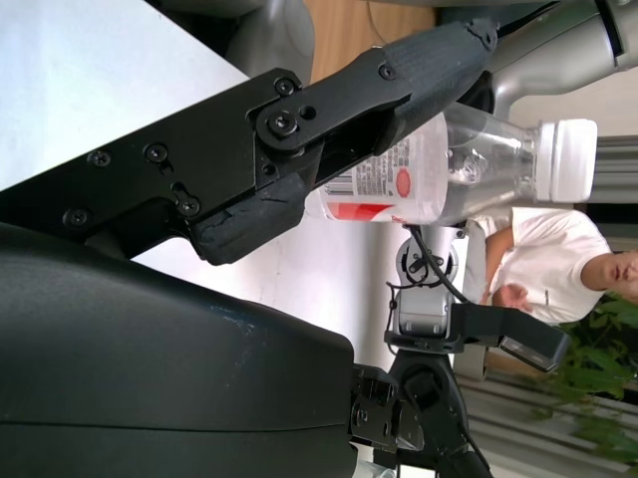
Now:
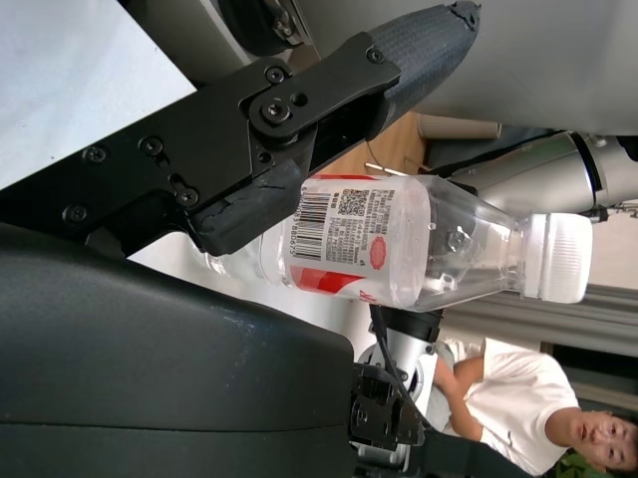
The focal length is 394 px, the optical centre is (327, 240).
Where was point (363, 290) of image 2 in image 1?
[394, 215]
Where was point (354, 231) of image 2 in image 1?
[379, 166]
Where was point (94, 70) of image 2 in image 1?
[112, 58]
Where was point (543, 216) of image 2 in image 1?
[552, 126]
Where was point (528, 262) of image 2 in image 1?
[539, 169]
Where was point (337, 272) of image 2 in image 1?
[369, 203]
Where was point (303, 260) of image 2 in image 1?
[338, 196]
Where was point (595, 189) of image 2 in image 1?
[616, 54]
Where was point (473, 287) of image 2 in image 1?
[490, 194]
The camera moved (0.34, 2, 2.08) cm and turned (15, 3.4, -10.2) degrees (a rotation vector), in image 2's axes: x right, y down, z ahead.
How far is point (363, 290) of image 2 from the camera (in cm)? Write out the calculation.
Same point in image 1: (394, 215)
Lens distortion: small
Corrected for the turn = (394, 215) rotated by (-15, -3.4, 10.2) degrees = (365, 329)
Disparity in y = 329 - 290 = 39 px
Pixels from centre = 329 - 240 = 89 px
Depth = (focal length * move down - pixels from centre * move ahead) / disparity = (394 * 2 - 89 * 2.08) / 39 = (788 - 185.12) / 39 = 602.88 / 39 = 15.5 cm
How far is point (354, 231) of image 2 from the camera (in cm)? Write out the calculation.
Same point in image 1: (379, 166)
Lens distortion: small
Corrected for the turn = (379, 166) rotated by (-15, -3.4, 10.2) degrees = (358, 278)
Disparity in y = 278 - 231 = 47 px
Pixels from centre = 278 - 240 = 38 px
Depth = (focal length * move down - pixels from centre * move ahead) / disparity = (394 * 2 - 38 * 2.08) / 47 = (788 - 79.04) / 47 = 708.96 / 47 = 15.1 cm
